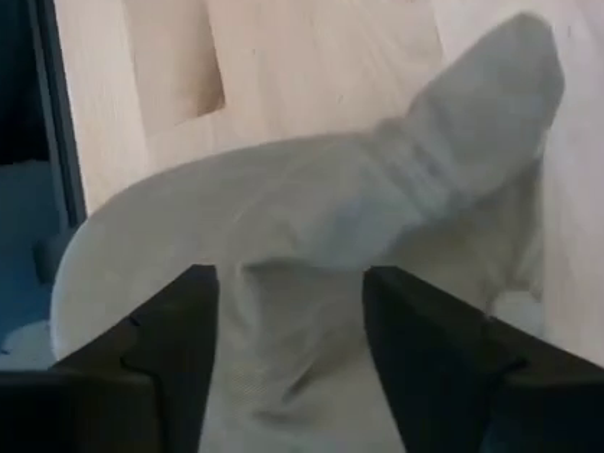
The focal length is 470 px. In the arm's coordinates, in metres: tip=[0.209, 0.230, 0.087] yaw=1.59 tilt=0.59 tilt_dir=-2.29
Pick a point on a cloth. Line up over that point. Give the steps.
Cloth: pixel (405, 194)
Going straight down, the gripper lands at: (340, 261)
Offset right in the picture: about 0.019 m
Offset up in the picture: about 0.021 m
Picture right, in the arm's axes = (cos(yaw), sin(yaw)) = (cos(1.59), sin(1.59)) = (-0.019, 1.000)
Picture up, in the arm's axes = (-sin(yaw), cos(yaw)) = (-1.000, -0.019)
Move = offset right * picture right + offset up * picture up = 0.019 * (-0.019, 1.000) + 0.021 * (-1.000, -0.019) = (-0.021, 0.019) m
Goal = tip + move = (0.209, 0.230) + (-0.021, 0.019) = (0.188, 0.249) m
Distance to move = sqrt((-0.021)^2 + 0.019^2) = 0.028 m
Lined up to begin with (within 0.02 m)? 0.028 >= 0.02, so no
